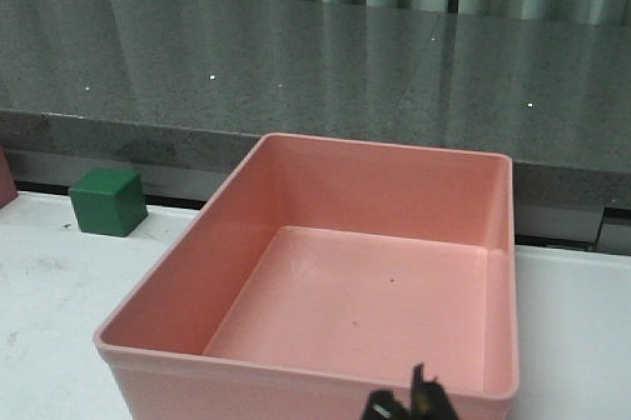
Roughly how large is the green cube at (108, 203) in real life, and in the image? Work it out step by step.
Real size ≈ 6.7 cm
Edges: (108, 169), (108, 234)
Size in pixels = 234 - 169 = 65 px
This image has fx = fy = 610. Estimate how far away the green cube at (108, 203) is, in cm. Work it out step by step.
Depth = focal length · real size / size in pixels = 610 · 6.7 / 65 = 62.9 cm
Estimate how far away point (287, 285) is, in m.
0.557
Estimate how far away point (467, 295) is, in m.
0.559
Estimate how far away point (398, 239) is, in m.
0.634
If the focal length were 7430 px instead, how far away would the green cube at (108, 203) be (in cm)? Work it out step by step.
Depth = focal length · real size / size in pixels = 7430 · 6.7 / 65 = 765.9 cm
